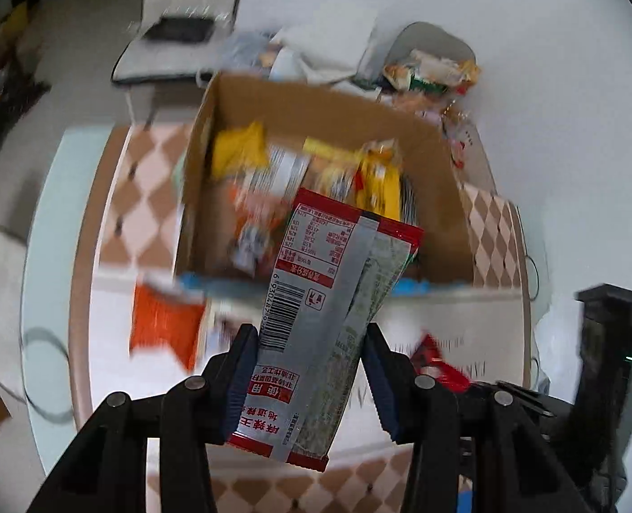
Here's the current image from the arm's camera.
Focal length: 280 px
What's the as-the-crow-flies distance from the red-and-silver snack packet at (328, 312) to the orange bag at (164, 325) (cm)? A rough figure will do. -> 24 cm.
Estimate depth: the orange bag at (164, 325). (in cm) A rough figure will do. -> 27 cm.
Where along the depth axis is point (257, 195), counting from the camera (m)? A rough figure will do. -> 0.33 m.
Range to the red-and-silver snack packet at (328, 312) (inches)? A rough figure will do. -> 5 in.
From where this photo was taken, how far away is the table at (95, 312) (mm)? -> 254 mm.
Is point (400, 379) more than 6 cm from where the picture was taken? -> Yes.
